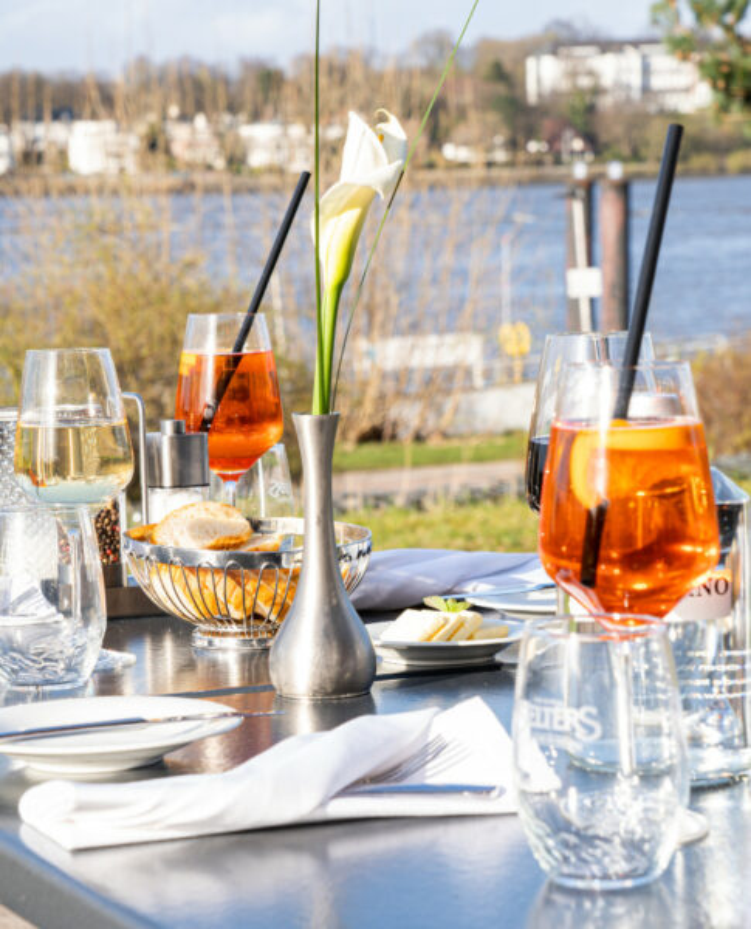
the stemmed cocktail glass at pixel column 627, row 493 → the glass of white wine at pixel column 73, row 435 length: 545 mm
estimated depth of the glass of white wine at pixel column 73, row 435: 1509 mm
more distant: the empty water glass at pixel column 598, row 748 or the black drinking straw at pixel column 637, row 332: the black drinking straw
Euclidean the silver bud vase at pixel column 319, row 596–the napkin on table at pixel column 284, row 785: 234 mm
